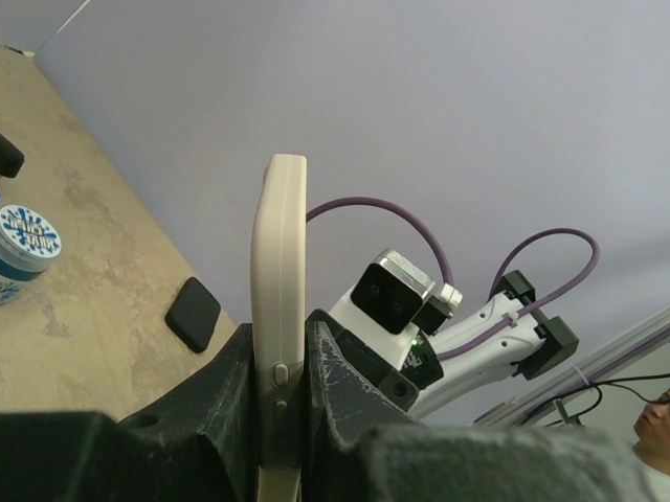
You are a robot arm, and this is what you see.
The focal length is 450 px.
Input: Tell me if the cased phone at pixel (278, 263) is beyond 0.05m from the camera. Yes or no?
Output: Yes
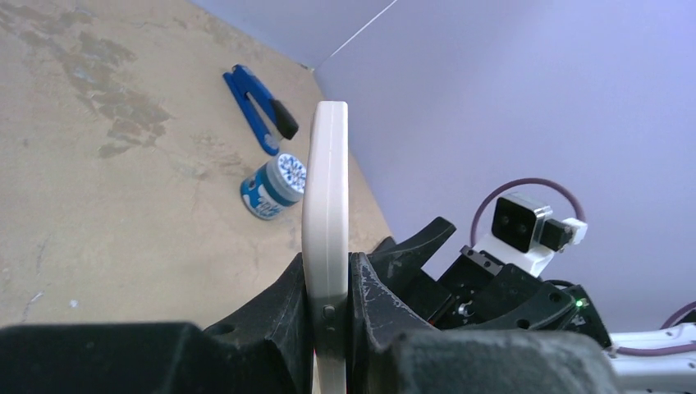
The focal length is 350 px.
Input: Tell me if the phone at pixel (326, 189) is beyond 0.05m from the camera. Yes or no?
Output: Yes
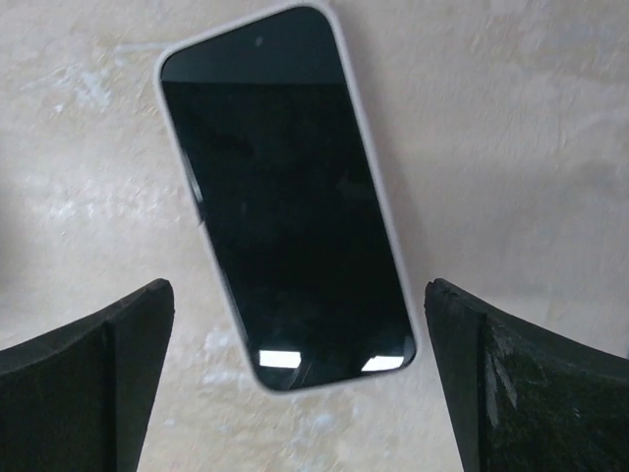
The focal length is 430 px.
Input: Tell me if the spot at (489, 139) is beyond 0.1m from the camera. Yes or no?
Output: Yes
